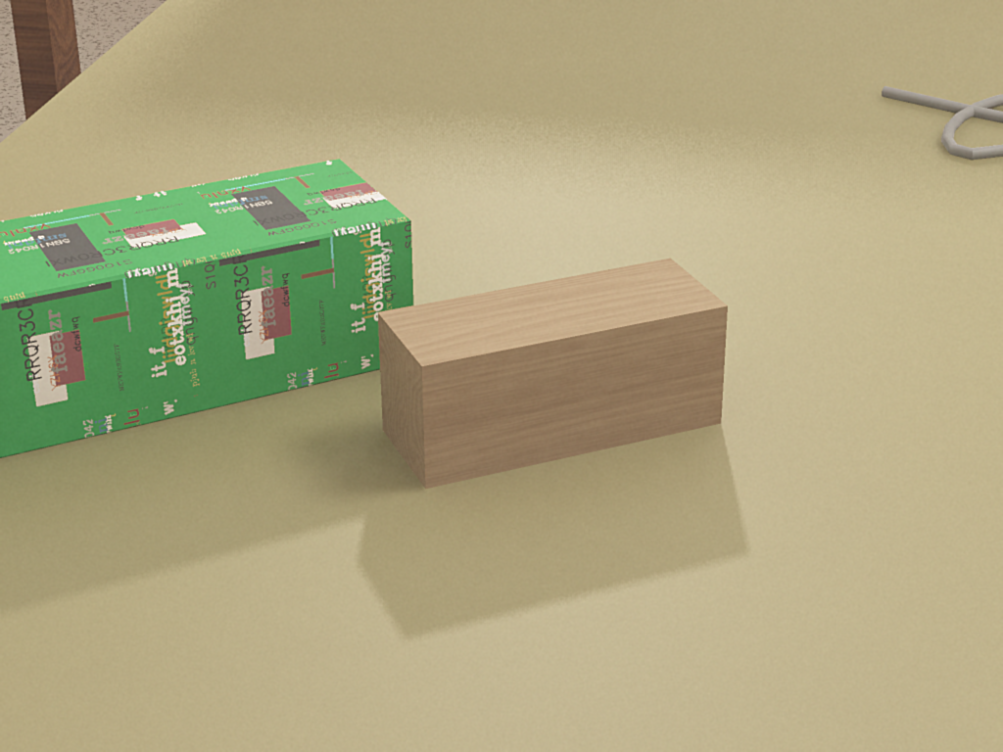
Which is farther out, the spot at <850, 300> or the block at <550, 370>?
The spot at <850, 300>.
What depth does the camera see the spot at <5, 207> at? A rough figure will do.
0.60 m.
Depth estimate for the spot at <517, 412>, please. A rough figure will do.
0.45 m.
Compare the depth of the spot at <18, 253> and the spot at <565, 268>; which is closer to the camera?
The spot at <18, 253>.
